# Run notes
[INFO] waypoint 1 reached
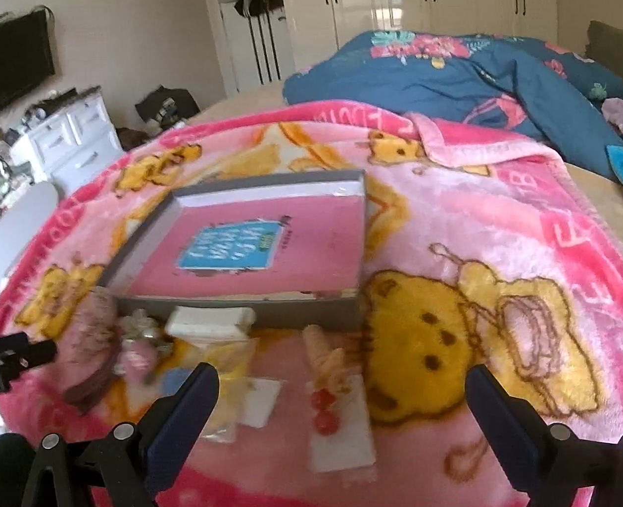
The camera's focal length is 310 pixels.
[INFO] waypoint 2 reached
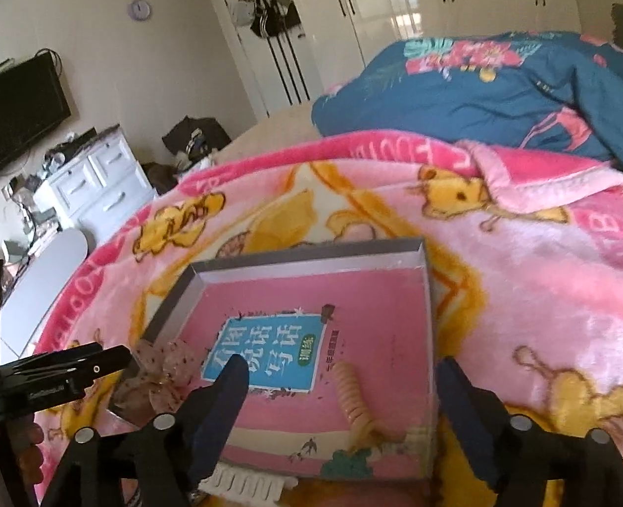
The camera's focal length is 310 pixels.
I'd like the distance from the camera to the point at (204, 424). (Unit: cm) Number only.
7.3
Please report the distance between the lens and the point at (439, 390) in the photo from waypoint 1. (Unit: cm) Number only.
18.5
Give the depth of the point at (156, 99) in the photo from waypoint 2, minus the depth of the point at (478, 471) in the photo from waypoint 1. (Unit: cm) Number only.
180.8
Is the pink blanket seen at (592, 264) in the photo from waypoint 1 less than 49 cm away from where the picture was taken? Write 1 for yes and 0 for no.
1
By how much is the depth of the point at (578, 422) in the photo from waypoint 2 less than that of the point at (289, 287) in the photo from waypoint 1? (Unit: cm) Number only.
16.9
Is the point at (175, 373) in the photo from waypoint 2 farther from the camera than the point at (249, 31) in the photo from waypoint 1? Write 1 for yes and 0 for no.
0
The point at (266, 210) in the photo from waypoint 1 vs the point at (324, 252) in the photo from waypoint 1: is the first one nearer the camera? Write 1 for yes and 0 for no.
0
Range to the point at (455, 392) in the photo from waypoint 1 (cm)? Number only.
18.0
